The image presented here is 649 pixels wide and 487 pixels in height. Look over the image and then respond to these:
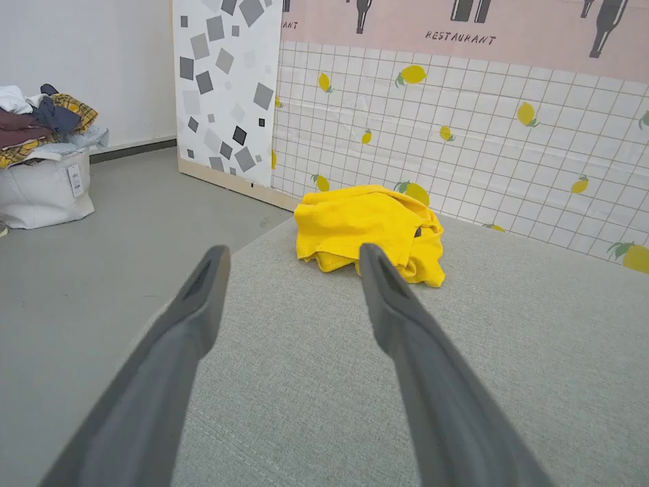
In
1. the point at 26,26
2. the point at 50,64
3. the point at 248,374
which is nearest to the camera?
the point at 248,374

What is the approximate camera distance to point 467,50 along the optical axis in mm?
875

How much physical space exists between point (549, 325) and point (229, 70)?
125.6cm

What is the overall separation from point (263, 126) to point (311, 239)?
0.961 meters

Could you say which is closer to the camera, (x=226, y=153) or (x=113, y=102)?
(x=226, y=153)

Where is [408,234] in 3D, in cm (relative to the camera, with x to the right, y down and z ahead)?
(9.1, -1.1, 37.6)

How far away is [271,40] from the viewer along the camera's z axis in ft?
3.515

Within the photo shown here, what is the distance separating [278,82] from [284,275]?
0.969m

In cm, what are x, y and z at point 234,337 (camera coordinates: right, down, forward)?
(-8.3, 8.6, 29.7)

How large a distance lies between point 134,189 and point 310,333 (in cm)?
137.1

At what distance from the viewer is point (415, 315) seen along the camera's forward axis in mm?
78

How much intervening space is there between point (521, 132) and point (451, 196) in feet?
0.790

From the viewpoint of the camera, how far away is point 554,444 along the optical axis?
9.69 inches

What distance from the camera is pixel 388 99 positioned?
100.3 cm

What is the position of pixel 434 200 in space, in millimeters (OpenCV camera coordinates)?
(336, -135, 1063)

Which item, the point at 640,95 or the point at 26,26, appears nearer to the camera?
the point at 640,95

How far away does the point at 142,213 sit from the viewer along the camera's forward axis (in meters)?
1.181

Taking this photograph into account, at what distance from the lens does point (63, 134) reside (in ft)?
3.113

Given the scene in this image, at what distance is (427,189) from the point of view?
3.496 feet

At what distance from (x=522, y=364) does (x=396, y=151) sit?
858mm

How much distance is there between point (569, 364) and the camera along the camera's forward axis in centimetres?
30.5

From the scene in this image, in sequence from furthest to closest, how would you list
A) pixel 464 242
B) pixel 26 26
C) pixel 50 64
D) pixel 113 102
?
pixel 113 102, pixel 50 64, pixel 26 26, pixel 464 242
